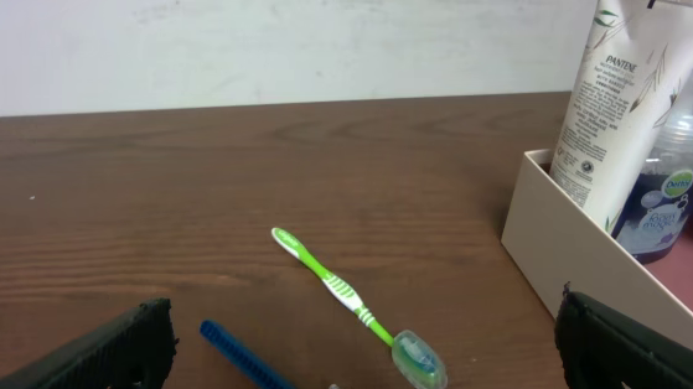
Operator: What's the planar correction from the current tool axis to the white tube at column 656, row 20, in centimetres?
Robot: The sideways and vertical offset from the gripper's axis to the white tube at column 656, row 20 is 15.6 centimetres to the right and 5.3 centimetres up.
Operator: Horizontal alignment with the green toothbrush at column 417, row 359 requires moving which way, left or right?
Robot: Easy: right.
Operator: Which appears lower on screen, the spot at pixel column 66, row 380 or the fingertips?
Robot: In the image, the spot at pixel column 66, row 380 appears lower than the fingertips.
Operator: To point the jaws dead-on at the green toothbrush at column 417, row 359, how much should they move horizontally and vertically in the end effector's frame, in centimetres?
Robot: Move the gripper 3.6 centimetres to the right and 13.0 centimetres down.
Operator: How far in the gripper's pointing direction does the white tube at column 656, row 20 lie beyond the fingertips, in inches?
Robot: Estimated 5.9 inches.
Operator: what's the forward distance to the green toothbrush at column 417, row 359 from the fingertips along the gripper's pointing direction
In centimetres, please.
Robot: I'd say 9.4 centimetres.
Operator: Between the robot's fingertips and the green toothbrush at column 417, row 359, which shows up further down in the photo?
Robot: In the photo, the green toothbrush at column 417, row 359 appears further down.
